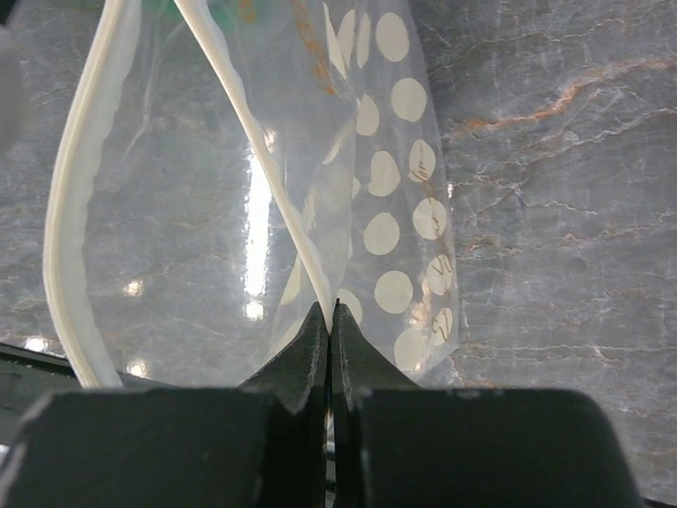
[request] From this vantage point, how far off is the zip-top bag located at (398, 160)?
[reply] approximately 0.302 m
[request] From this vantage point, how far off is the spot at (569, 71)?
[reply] approximately 0.271 m
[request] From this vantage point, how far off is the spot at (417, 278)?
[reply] approximately 0.329 m
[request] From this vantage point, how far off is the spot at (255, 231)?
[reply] approximately 0.347 m
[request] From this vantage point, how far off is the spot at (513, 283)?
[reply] approximately 0.316 m
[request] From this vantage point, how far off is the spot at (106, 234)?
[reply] approximately 0.377 m
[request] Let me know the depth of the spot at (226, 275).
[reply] approximately 0.363 m
